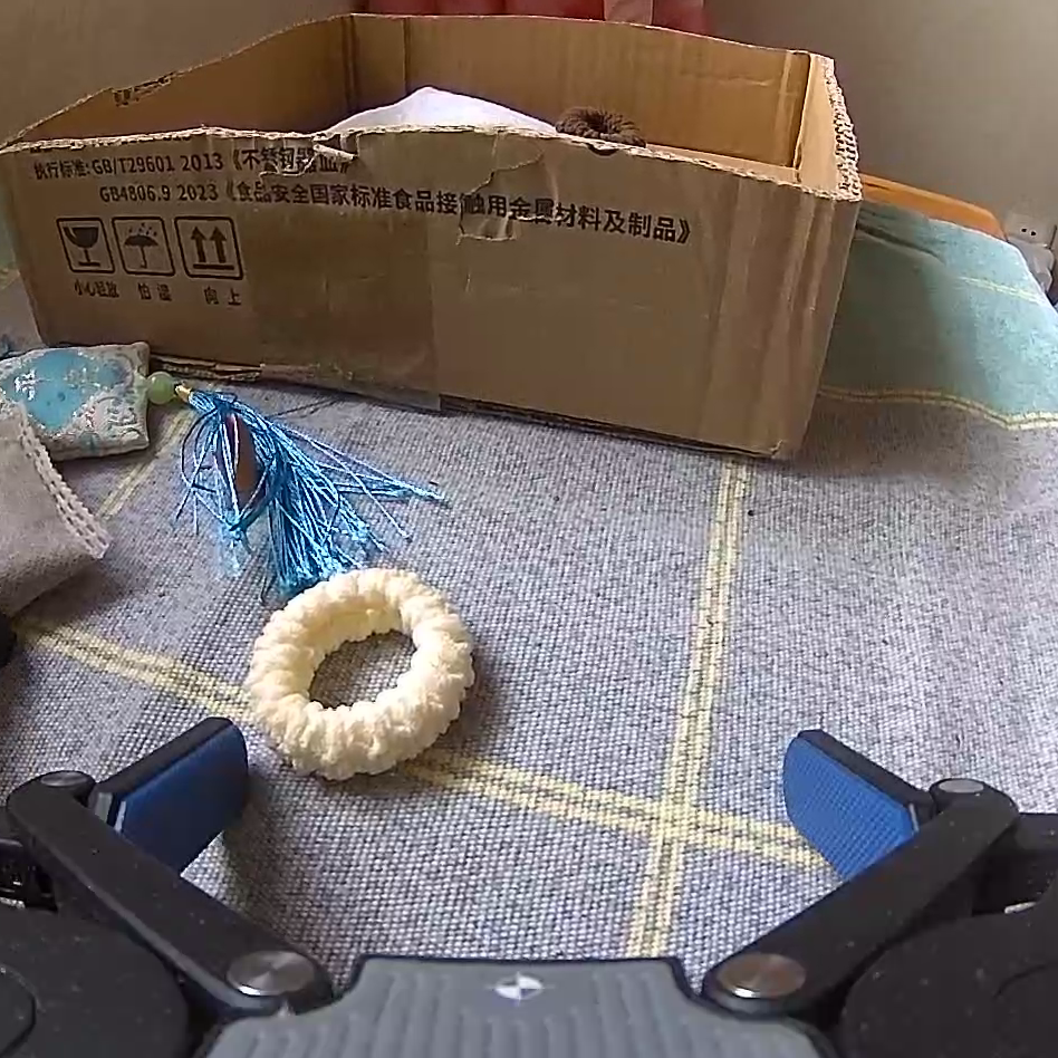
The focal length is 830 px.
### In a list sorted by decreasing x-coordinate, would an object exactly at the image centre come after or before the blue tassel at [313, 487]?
before

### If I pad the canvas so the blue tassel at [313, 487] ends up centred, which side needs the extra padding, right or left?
left

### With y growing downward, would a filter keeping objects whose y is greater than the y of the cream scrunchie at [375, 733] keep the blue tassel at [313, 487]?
no

